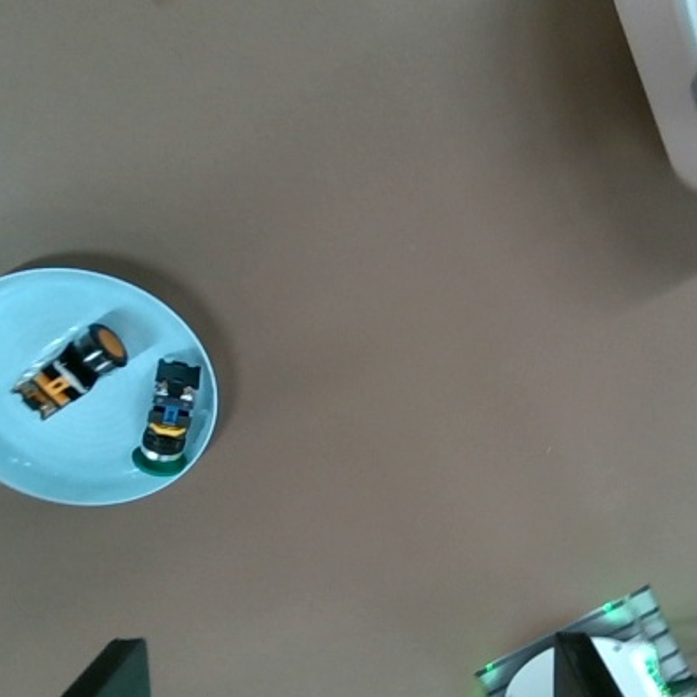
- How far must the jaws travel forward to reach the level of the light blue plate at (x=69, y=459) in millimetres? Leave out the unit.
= 346
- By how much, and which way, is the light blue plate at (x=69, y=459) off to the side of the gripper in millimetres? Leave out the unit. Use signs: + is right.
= -238
